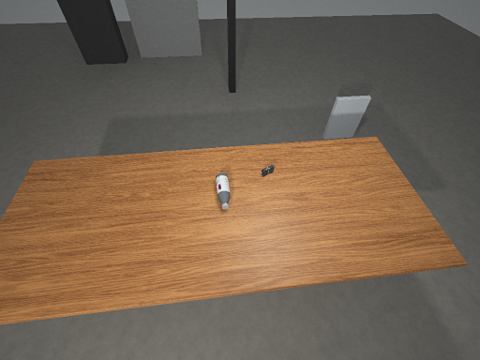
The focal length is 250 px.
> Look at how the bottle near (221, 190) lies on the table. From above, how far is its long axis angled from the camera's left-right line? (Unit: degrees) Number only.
82
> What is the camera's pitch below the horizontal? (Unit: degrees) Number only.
51
